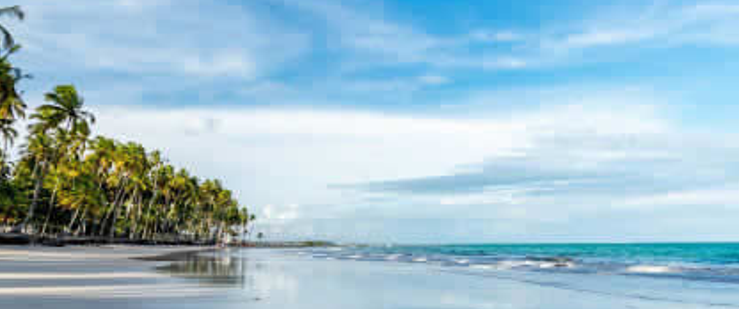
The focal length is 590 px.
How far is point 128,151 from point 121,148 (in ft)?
3.11

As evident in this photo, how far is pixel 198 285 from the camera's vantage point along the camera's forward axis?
11.3 meters

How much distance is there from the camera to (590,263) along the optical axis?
1306 inches

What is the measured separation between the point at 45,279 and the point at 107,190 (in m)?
67.5

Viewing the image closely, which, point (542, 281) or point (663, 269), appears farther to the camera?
point (663, 269)

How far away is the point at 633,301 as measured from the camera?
35.2 ft

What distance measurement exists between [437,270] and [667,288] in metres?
8.23

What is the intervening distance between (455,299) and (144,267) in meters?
11.7

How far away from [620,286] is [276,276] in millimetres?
8662

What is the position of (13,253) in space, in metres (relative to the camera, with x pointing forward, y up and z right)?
(25.62, -4.31, -15.69)

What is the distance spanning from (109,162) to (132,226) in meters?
17.9

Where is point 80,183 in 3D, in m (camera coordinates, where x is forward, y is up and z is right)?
(59.69, -2.96, -29.65)

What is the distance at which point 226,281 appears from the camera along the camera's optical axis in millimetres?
12620

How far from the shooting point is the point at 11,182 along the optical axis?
215 feet

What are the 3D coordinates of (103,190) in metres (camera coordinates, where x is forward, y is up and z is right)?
(72.54, -4.47, -33.13)

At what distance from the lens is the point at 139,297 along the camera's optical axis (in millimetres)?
8563

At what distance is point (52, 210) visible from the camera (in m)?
71.2

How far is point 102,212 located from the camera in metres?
68.7

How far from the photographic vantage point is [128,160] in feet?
206
